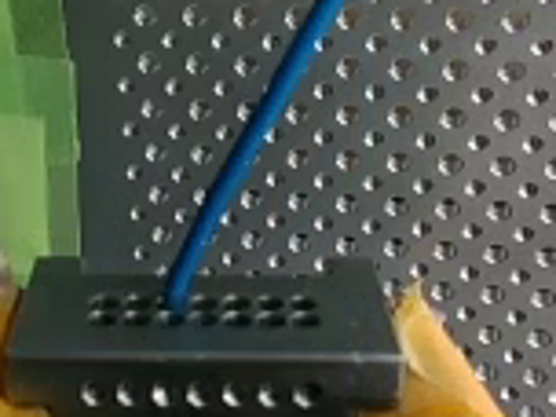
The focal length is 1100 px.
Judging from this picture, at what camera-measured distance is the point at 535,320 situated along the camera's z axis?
0.473 metres

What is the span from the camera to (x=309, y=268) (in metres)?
0.490

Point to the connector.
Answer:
(203, 320)

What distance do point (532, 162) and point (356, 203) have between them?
7.1 cm

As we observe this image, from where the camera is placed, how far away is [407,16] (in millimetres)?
420

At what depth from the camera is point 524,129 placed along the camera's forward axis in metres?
0.432

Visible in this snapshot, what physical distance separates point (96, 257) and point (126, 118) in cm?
7.2

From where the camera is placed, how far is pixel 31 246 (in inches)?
19.24

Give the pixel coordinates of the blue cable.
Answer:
[323, 9]

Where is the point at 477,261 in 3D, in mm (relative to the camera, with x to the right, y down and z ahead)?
(82, 22, 463)

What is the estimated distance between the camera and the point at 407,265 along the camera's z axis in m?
0.468

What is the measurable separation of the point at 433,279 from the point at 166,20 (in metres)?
0.156

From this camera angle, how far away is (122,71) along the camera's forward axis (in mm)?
440

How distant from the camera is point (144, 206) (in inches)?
18.52

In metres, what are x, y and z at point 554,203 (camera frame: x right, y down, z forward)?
(0.109, -0.002, 0.446)

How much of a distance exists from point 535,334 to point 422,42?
14.2cm
